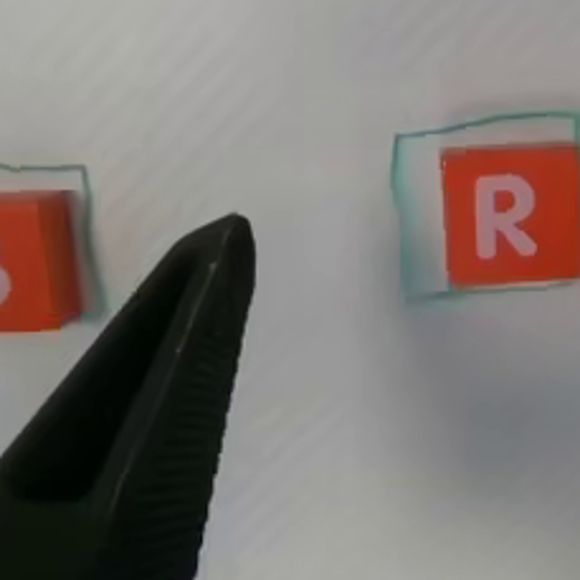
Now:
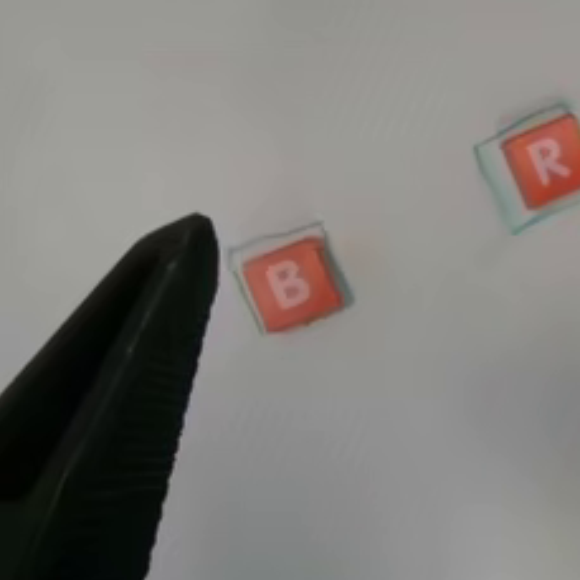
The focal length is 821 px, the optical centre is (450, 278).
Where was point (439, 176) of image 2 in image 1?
[318, 164]
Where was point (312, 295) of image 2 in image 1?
[18, 301]
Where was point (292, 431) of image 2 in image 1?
out of view
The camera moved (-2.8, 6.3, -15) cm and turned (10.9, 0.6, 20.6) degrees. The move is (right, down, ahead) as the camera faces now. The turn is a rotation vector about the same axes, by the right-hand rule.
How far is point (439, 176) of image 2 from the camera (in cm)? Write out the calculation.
Match in image 1: (318, 164)
Lens distortion: small
Corrected for the turn = (318, 164) rotated by (-10.9, -0.6, -20.6) degrees = (306, 373)
Disparity in y = 373 − 176 = 197 px
Pixels from centre = 373 − 278 = 95 px
Depth = (focal length × move down − pixels from centre × move ahead) ÷ disparity = (821 × 6.3 − 95 × (-15)) ÷ 197 = (5172.3 − (-1425)) ÷ 197 = 6597.3 ÷ 197 = 33.5 cm
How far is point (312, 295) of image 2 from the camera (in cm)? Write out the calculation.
Match in image 1: (18, 301)
Lens distortion: small
Corrected for the turn = (18, 301) rotated by (-10.9, -0.6, -20.6) degrees = (55, 619)
Disparity in y = 619 − 295 = 324 px
Pixels from centre = 619 − 278 = 341 px
Depth = (focal length × move down − pixels from centre × move ahead) ÷ disparity = (821 × 6.3 − 341 × (-15)) ÷ 324 = (5172.3 − (-5115)) ÷ 324 = 10287.3 ÷ 324 = 31.8 cm
